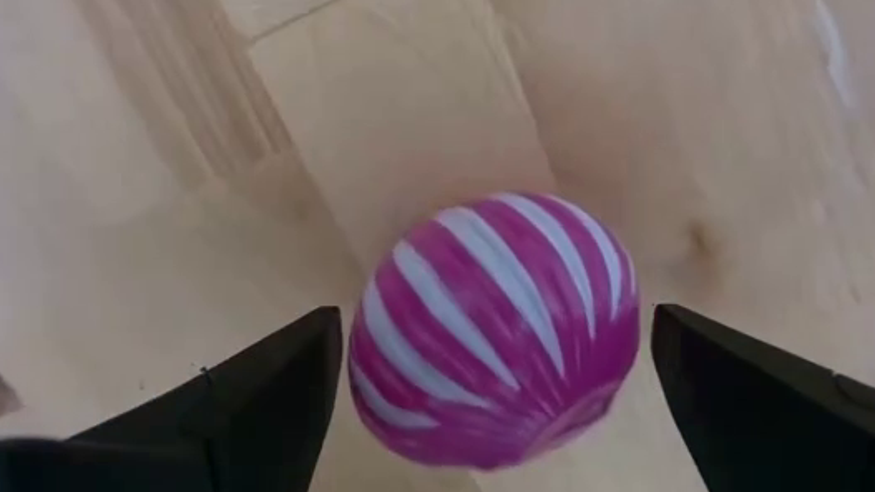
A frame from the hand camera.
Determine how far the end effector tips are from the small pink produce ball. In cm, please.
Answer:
2.5cm from the fingertips.
